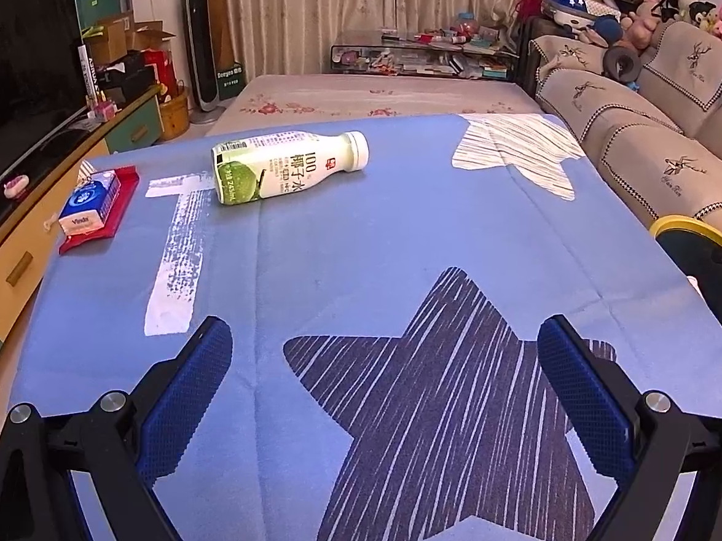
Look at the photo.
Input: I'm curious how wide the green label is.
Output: 6.0 cm
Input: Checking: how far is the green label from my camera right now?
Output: 33.9 cm
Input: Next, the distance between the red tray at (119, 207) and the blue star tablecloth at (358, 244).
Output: 26.0 cm
